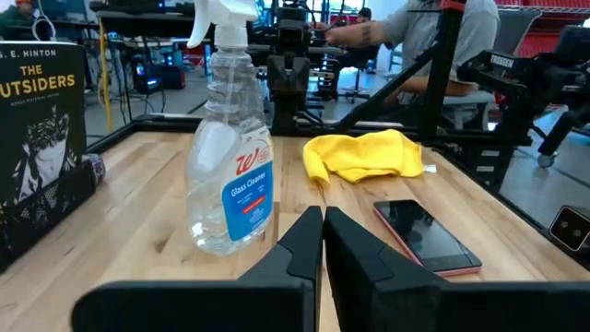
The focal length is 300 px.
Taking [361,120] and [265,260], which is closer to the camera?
[265,260]

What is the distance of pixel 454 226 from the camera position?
16.90 inches

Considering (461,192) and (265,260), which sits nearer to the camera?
(265,260)

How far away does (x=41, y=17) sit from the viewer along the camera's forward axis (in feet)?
10.478

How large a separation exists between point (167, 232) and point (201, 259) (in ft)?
0.240

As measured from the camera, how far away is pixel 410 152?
0.621 m

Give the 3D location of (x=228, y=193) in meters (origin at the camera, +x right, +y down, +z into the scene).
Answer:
(-0.074, 0.026, 0.321)

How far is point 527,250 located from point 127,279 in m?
0.483

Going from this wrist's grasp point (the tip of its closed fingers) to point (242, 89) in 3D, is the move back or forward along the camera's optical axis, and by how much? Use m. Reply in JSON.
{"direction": "forward", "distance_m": 0.196}

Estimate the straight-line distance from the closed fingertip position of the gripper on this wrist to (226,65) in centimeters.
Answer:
23.5

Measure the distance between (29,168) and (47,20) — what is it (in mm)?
4091

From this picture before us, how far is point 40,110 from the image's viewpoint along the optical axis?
327 mm

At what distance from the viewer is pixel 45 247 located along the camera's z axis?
0.339 meters

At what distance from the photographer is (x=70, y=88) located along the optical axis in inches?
14.38

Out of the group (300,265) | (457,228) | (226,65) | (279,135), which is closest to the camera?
(300,265)

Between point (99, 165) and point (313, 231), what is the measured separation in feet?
1.642

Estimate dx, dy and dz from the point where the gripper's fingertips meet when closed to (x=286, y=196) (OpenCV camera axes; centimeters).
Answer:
(-2.8, 2.6, 36.8)

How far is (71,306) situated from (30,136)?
19.0 cm

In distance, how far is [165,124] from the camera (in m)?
0.742

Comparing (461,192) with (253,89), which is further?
(461,192)

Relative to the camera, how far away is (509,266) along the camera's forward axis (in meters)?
0.358

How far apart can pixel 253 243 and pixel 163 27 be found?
848 mm

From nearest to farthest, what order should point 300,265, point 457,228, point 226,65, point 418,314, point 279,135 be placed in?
point 418,314 → point 300,265 → point 226,65 → point 457,228 → point 279,135

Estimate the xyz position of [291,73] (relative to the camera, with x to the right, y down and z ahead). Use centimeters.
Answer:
(-1.0, -17.6, 55.0)

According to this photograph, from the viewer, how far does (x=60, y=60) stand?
0.341 metres

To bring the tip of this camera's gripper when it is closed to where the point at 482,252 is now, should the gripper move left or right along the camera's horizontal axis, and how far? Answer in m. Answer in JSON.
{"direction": "right", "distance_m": 0.228}

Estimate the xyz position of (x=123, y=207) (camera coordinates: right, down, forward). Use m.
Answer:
(-0.250, 0.055, 0.427)
